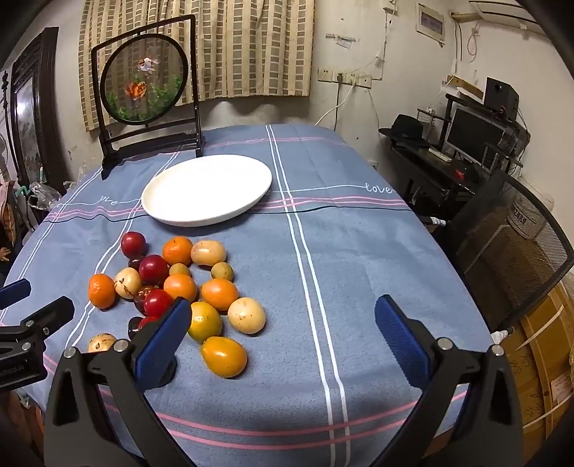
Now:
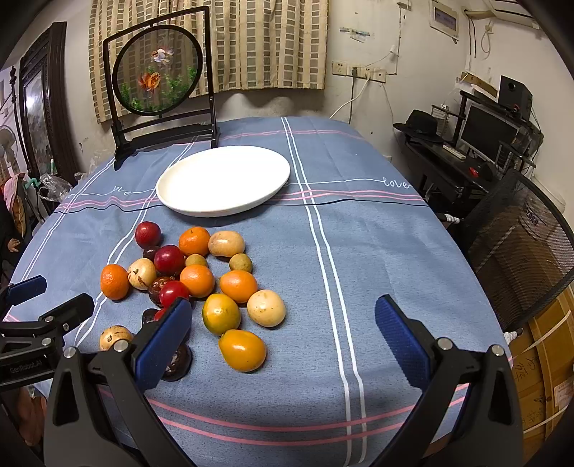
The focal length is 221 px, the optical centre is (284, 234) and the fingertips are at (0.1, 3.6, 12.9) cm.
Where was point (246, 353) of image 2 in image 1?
[227, 359]
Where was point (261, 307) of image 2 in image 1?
[241, 315]
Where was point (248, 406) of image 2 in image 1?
[230, 410]
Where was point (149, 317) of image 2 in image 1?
[135, 325]
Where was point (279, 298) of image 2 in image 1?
[259, 306]
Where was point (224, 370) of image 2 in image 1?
[207, 376]
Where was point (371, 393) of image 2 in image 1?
[353, 397]
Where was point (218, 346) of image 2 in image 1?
[201, 353]
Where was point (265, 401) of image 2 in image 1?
[247, 406]
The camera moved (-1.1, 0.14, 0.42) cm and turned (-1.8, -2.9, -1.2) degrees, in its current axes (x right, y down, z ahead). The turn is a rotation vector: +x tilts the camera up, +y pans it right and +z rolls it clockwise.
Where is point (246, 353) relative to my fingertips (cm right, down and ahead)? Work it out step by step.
Same point in image 1: (227, 359)
Lens distortion: too large to triangulate
Depth ≈ 16.2 cm
Right of the camera ≈ -3.1 cm
Down from the camera ≈ 9.8 cm
Offset = (right, down, depth) - fingertips = (-3.1, 9.8, 16.2) - (0.1, 3.6, 12.9) = (-3.2, 6.2, 3.3) cm
Would closing now pinch that exact spot? no
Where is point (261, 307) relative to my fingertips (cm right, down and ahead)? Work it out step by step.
Same point in image 1: (241, 315)
Lens distortion: too large to triangulate
Depth ≈ 19.6 cm
Right of the camera ≈ -2.1 cm
Down from the camera ≈ 6.7 cm
Offset = (right, down, depth) - fingertips = (-2.1, 6.7, 19.6) - (0.1, 3.6, 12.9) = (-2.2, 3.1, 6.7) cm
Would closing now pinch that exact spot? no
